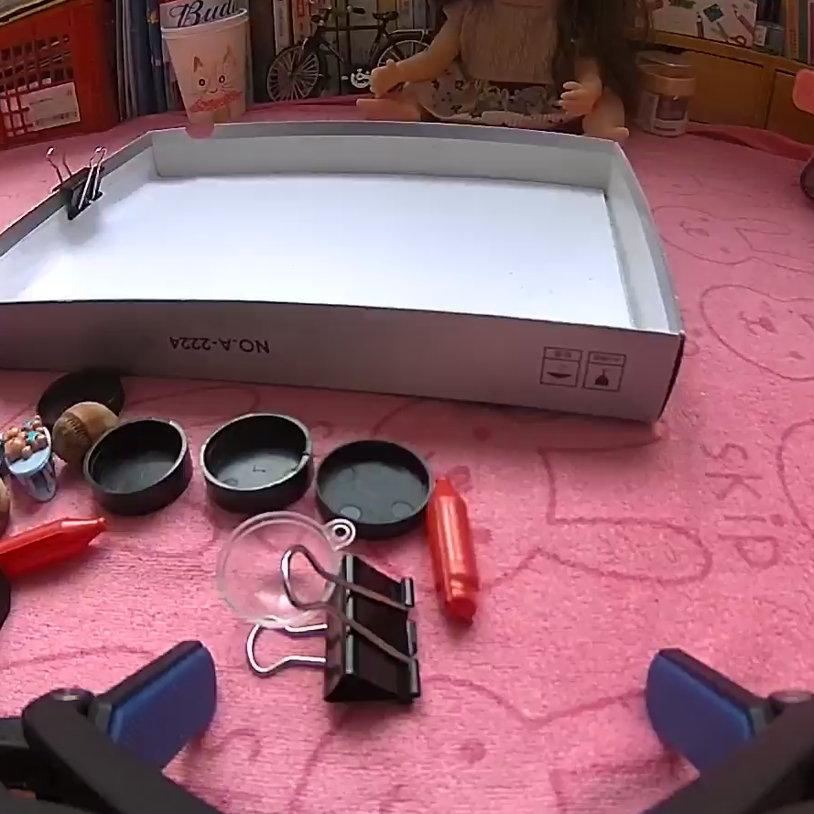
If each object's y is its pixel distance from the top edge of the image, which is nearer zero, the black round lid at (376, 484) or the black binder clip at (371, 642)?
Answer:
The black round lid
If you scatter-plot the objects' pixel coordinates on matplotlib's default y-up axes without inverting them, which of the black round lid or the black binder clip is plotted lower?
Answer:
The black round lid
